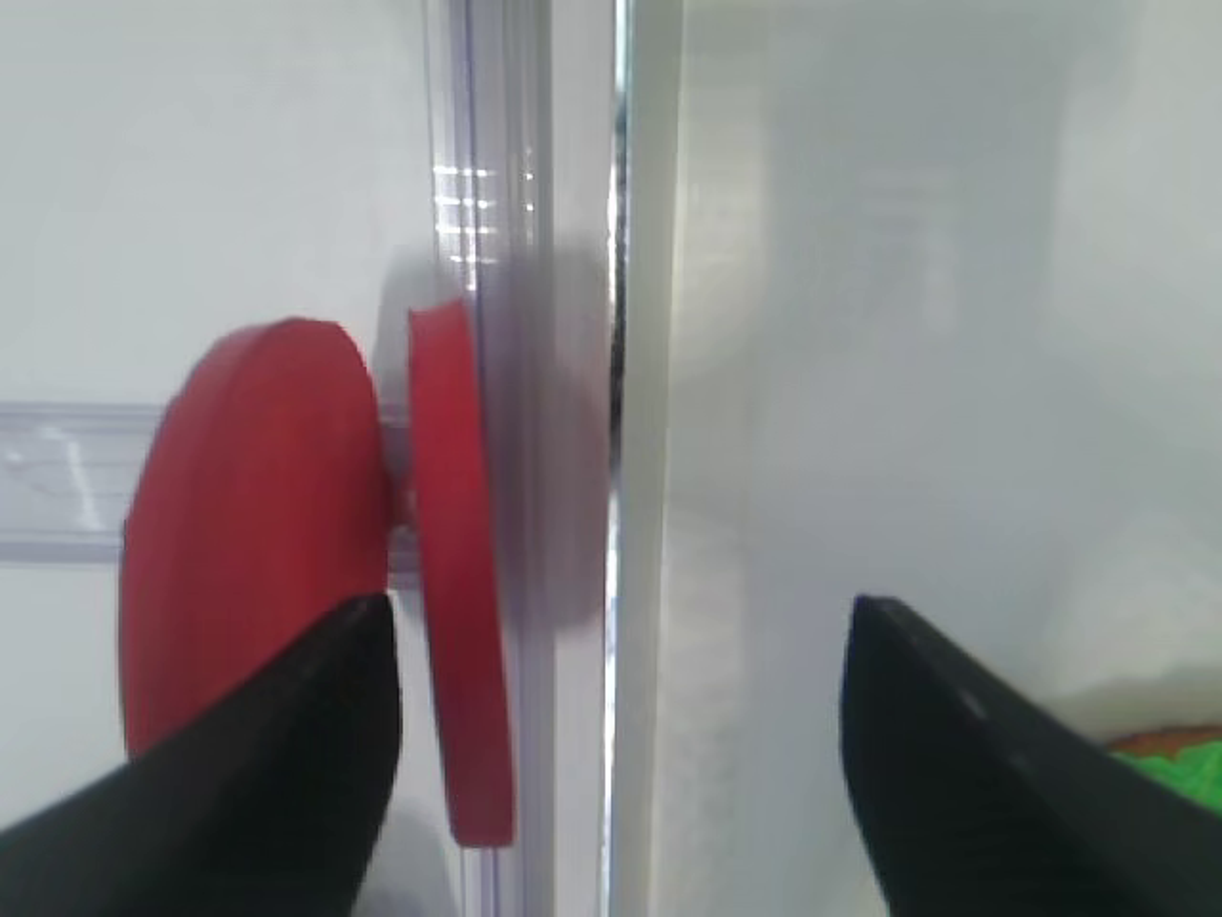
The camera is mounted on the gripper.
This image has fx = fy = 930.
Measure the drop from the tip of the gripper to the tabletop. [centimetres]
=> approximately 7 cm
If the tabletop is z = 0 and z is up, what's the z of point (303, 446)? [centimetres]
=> approximately 5 cm
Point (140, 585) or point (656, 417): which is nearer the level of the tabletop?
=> point (656, 417)
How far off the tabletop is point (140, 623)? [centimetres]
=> approximately 8 cm
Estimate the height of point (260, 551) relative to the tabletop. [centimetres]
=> approximately 6 cm
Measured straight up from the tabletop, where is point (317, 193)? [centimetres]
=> approximately 0 cm
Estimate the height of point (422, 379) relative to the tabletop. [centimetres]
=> approximately 6 cm
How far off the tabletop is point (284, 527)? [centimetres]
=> approximately 6 cm
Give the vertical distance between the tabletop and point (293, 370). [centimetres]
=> approximately 5 cm
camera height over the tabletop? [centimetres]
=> approximately 18 cm
